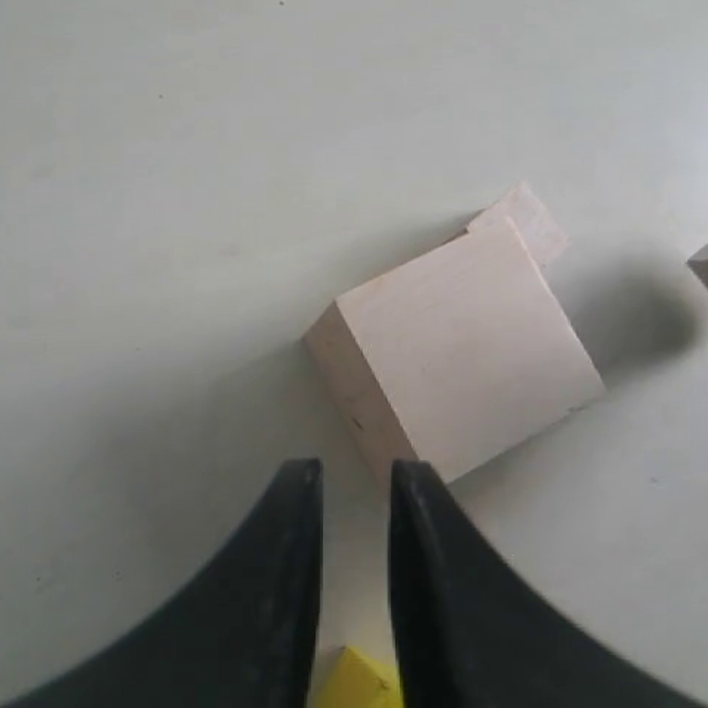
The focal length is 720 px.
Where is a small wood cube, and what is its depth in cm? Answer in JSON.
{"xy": [450, 357], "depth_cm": 26.5}
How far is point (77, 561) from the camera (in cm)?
29.4
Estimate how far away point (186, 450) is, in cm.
31.2
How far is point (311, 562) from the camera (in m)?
0.099
